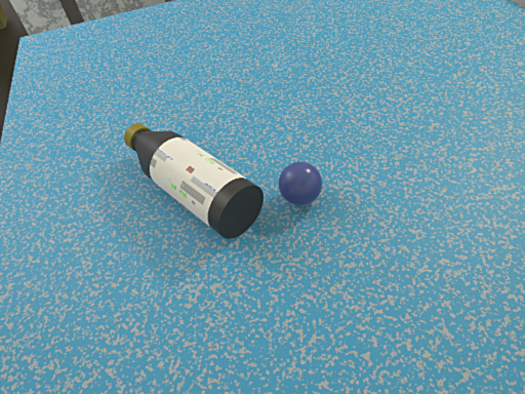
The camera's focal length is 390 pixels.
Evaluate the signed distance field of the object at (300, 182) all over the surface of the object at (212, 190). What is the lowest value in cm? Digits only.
1.8
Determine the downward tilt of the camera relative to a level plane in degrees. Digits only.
48
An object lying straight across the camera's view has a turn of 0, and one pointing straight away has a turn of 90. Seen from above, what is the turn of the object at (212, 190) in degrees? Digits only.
44
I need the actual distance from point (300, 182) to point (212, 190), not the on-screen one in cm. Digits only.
8.1
